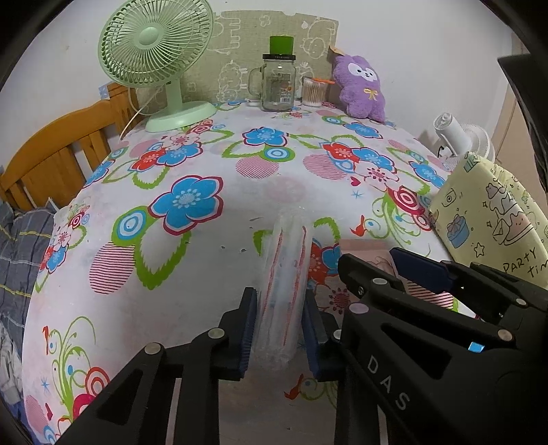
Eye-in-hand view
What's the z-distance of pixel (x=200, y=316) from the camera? Approximately 13.2 cm.
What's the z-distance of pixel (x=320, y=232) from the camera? Approximately 18.5 cm.
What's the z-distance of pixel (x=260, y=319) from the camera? Approximately 10.3 cm.
